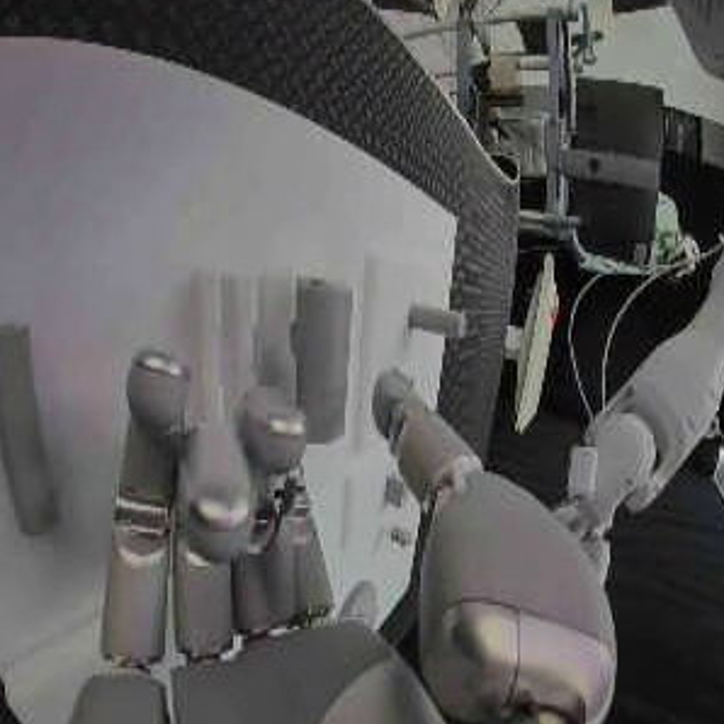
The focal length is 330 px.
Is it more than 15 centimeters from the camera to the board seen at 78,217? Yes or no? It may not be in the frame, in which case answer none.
no
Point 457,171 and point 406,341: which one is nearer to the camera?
point 406,341
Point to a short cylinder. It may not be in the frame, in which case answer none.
324,355
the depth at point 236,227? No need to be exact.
14 centimeters
